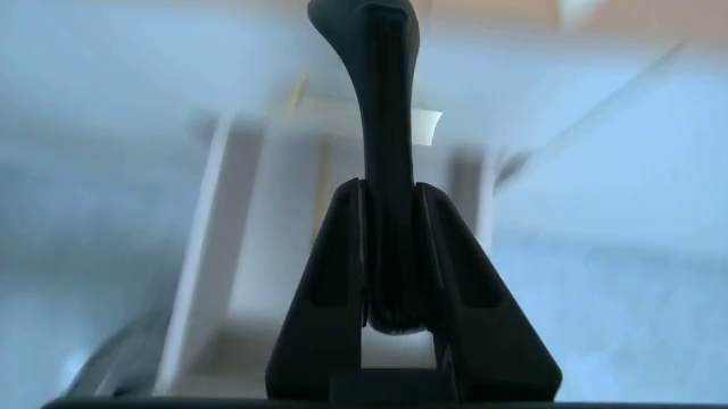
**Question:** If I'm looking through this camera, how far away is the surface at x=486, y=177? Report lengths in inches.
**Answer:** 17.1 inches

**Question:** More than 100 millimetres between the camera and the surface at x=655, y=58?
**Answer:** yep

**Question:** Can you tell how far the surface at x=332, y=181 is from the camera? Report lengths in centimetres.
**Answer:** 55.5 centimetres

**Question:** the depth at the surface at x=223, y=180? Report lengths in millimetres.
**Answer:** 497 millimetres

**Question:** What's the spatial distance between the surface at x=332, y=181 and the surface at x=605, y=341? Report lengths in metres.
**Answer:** 0.770 metres

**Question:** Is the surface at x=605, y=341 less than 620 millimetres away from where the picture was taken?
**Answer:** nope

